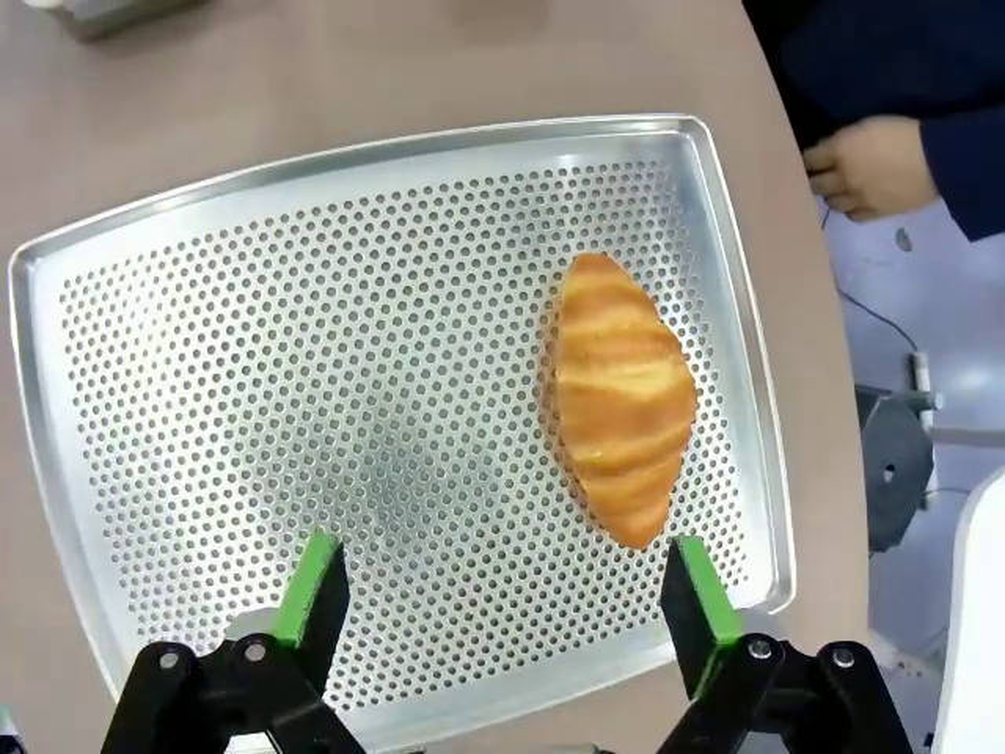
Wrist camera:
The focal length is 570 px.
### Ignoring how they appear in the image, which is smaller: the croissant or the perforated metal tray @ [270, 352]?
croissant

### Is the croissant to the right of the perforated metal tray @ [270, 352] or to the left of it, in the image?
right

